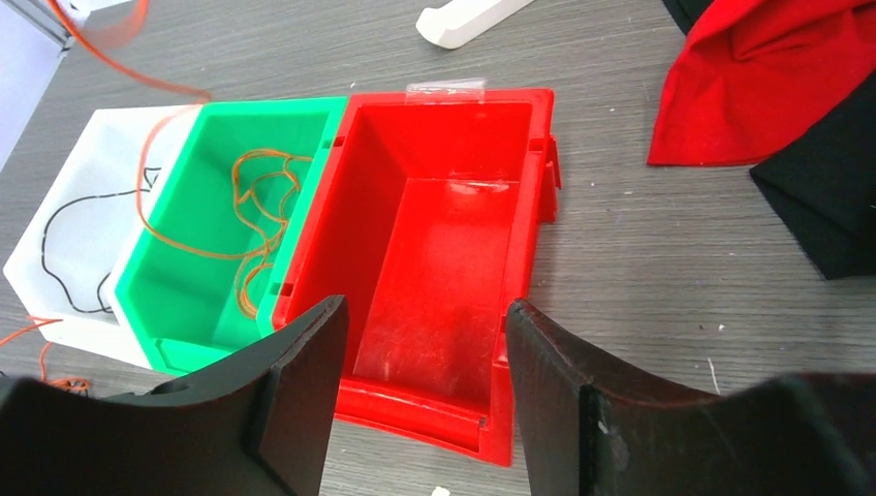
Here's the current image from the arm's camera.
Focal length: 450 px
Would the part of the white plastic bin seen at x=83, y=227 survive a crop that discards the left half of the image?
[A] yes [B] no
B
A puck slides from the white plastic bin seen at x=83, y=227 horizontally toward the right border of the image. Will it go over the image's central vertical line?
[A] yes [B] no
A
